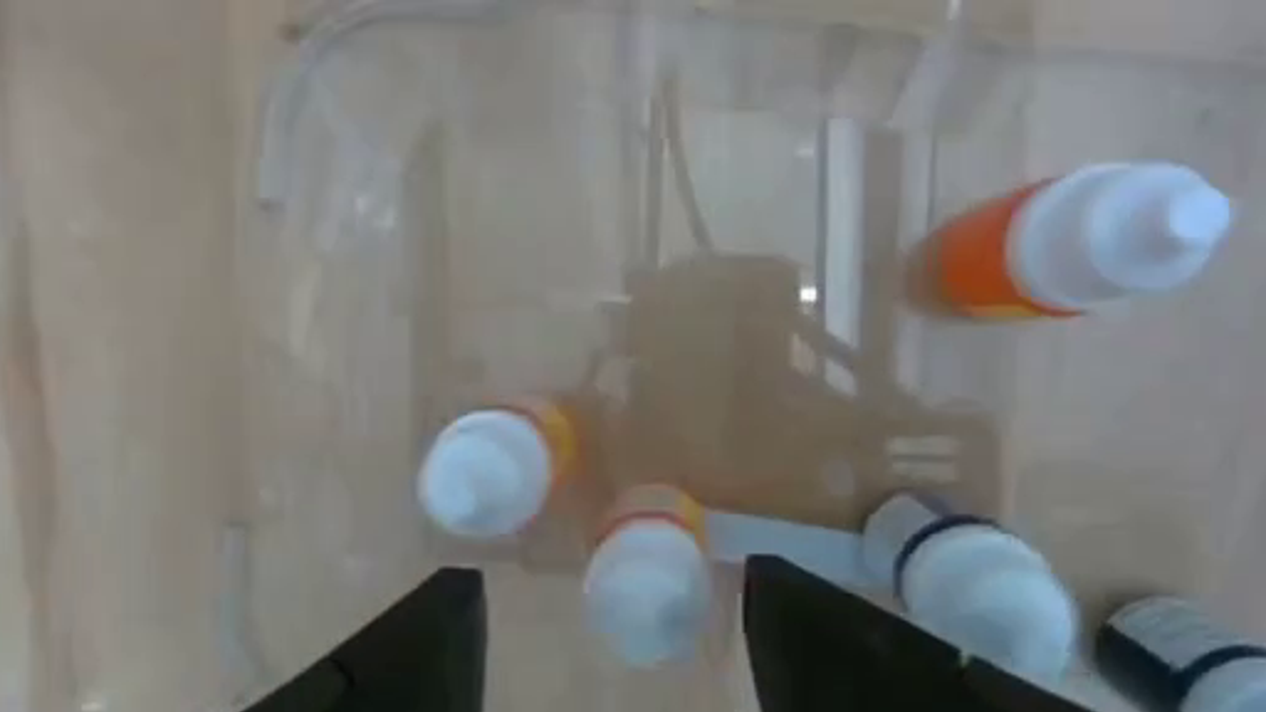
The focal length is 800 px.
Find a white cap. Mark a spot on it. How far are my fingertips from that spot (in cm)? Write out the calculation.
Where the fingertips would meet: at (615, 584), depth: about 10.9 cm
White cap: at (483, 480), depth: about 12.1 cm
Ahead = object depth - fingertip depth = 12.1 - 10.9 = 1.2 cm
Right of the fingertips: about -1.9 cm
Down from the fingertips: about -1.4 cm
Distance = sqrt(ahead^2 + right^2 + down^2) = sqrt(1.2^2 + (-1.9)^2 + (-1.4)^2) = 2.6 cm
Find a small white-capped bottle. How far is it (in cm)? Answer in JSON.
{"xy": [977, 589], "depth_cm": 10.4}
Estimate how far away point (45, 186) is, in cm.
16.0
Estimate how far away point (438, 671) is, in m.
0.074
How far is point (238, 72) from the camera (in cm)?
15.3
